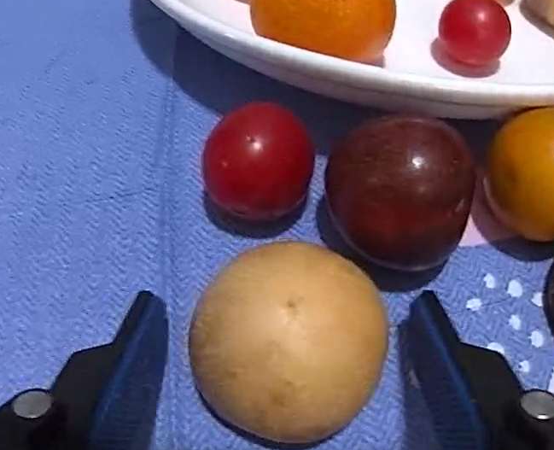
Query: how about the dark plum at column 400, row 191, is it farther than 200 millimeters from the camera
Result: No
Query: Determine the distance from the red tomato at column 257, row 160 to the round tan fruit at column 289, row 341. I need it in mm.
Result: Roughly 53 millimeters
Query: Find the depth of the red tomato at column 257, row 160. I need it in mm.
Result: Roughly 132 millimeters
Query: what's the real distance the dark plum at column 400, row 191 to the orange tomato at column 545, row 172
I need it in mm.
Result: Roughly 41 millimeters
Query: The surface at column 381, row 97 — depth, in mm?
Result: Roughly 144 millimeters
